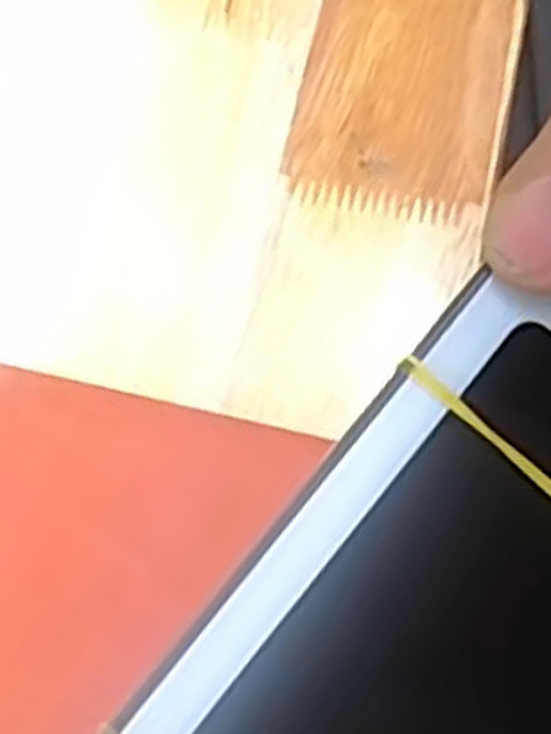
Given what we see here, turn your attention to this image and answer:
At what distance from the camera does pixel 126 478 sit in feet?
1.139

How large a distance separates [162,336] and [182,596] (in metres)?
0.080

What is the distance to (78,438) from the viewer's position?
0.354 metres

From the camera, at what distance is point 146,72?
1.301 feet

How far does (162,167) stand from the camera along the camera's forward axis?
38.4 cm

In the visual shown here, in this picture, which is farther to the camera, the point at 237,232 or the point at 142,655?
the point at 237,232

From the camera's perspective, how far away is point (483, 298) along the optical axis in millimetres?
179

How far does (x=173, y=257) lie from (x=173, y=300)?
0.015 metres

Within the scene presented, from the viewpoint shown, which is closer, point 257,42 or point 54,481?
point 54,481

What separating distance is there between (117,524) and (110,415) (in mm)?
33

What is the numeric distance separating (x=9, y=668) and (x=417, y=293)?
0.158 metres

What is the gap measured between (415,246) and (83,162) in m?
0.116

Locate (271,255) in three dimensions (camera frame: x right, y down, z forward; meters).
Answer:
(-0.001, -0.037, 0.373)

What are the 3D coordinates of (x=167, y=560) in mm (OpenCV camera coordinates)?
(-29, 53, 337)

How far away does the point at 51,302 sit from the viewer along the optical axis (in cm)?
37.2

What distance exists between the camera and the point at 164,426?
0.353 meters

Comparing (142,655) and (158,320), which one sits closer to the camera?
(142,655)

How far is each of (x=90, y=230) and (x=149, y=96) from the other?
0.053 metres

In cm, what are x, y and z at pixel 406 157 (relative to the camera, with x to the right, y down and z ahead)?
(4.4, -7.1, 37.9)

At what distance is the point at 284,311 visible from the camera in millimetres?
367

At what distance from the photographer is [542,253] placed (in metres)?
0.171
